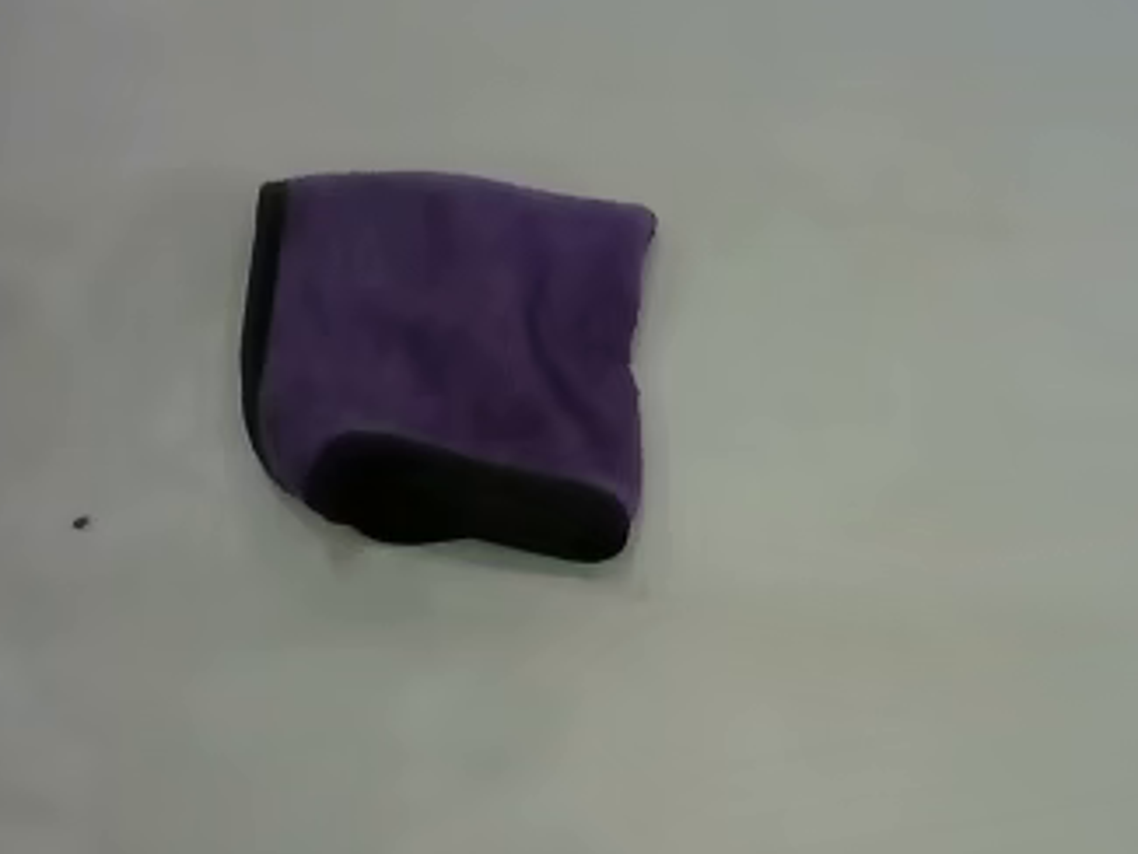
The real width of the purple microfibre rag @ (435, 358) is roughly 10.7 centimeters.
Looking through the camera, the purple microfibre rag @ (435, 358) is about 58.7 centimeters away.
